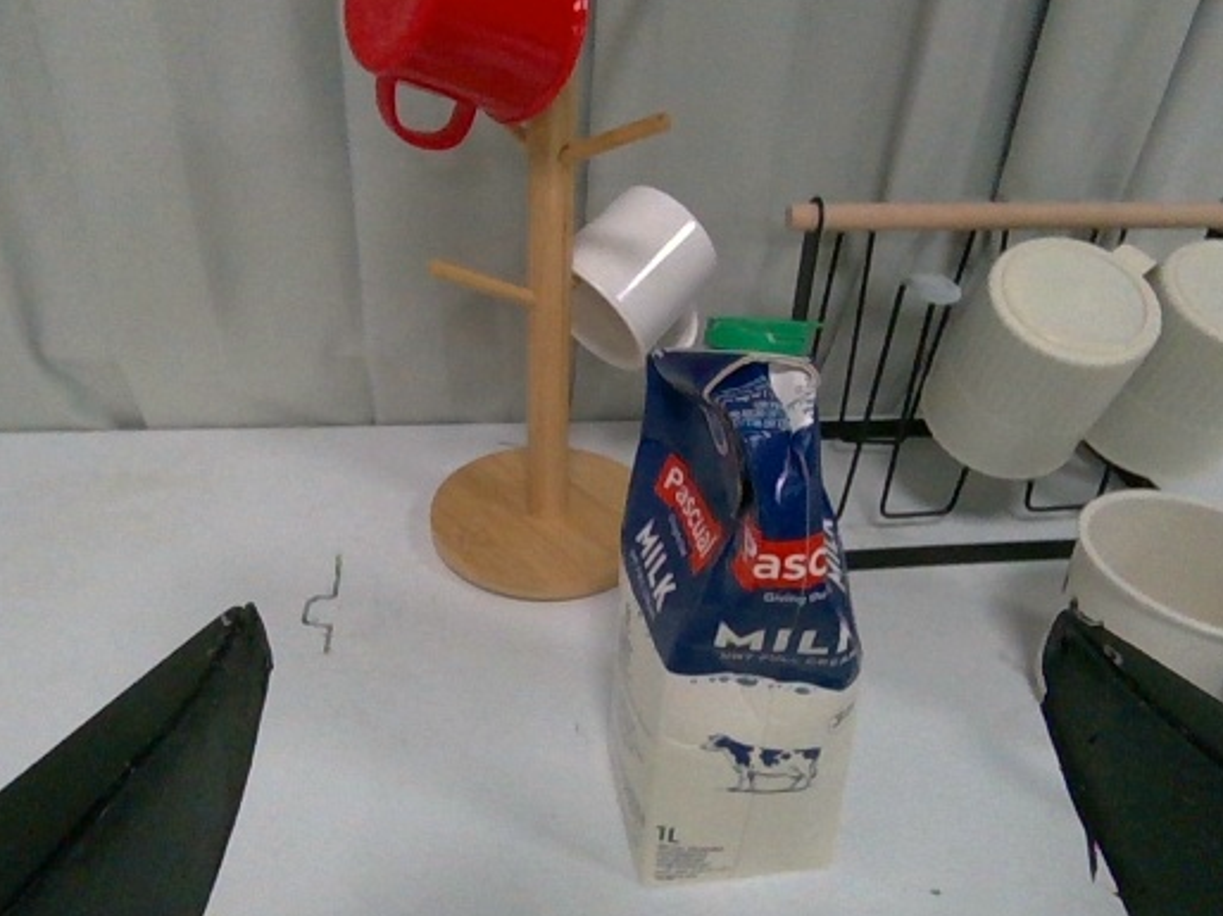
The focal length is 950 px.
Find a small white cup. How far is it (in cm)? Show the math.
Position in the image: (1057, 329)
Edge pixels: (956, 459), (1113, 250)
Apparent span = sqrt((1113 - 956)^2 + (459 - 250)^2) = 261 px
Real span: about 12.0 cm
Depth = focal length * real span / apparent span = 950 * 12.0 / 261 = 43.7 cm
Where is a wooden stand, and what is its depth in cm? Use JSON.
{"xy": [522, 519], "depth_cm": 50.9}
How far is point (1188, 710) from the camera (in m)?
0.08
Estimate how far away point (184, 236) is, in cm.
51.4
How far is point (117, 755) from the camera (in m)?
0.07
